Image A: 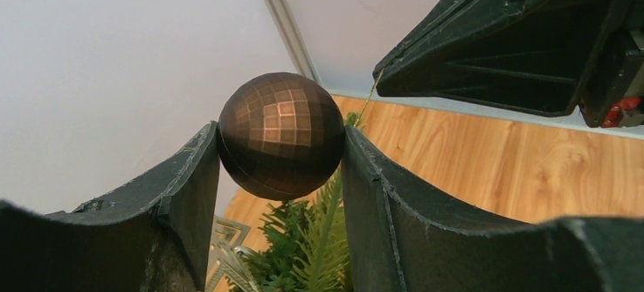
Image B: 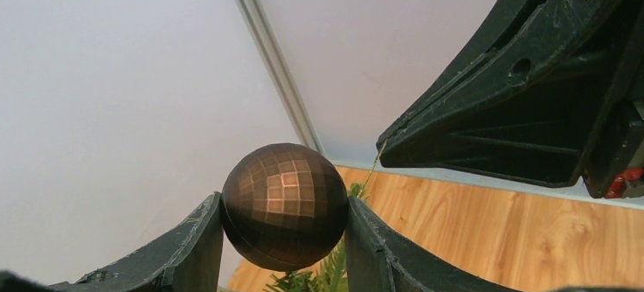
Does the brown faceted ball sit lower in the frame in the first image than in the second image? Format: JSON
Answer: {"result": "no"}
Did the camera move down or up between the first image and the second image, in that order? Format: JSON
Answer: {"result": "up"}
